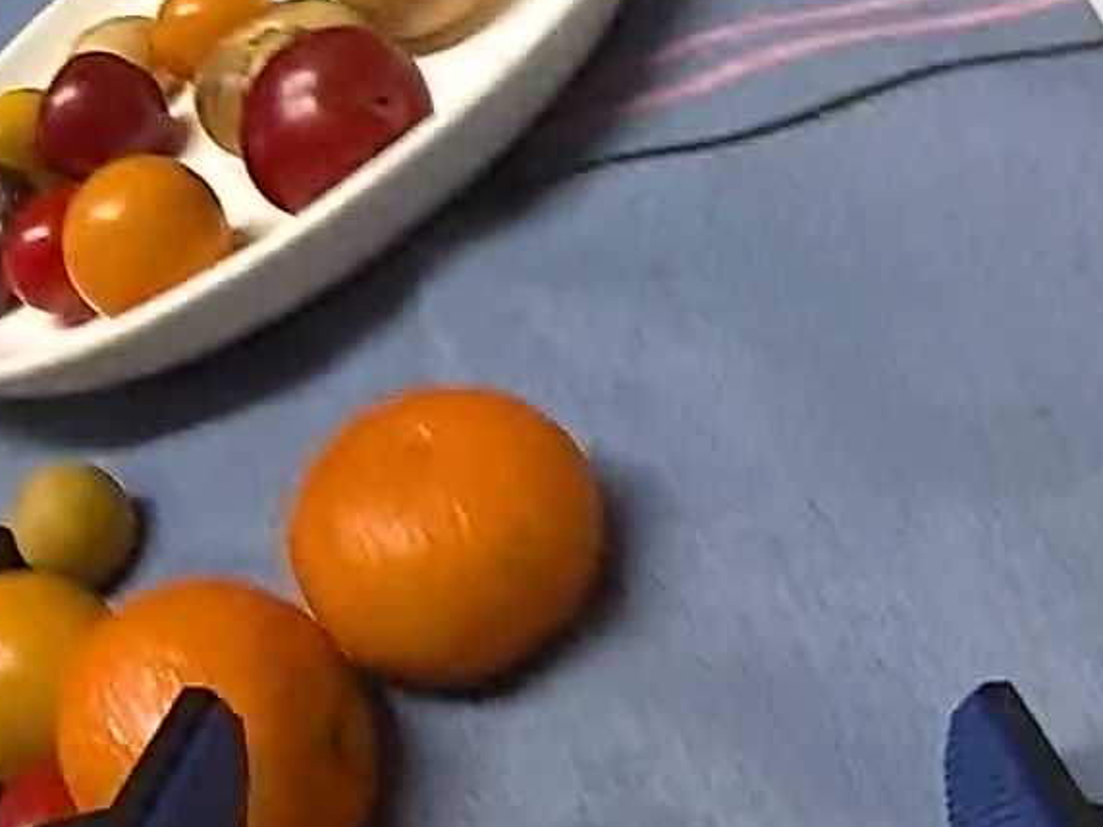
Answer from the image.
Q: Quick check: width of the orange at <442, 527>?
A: 4.2 cm
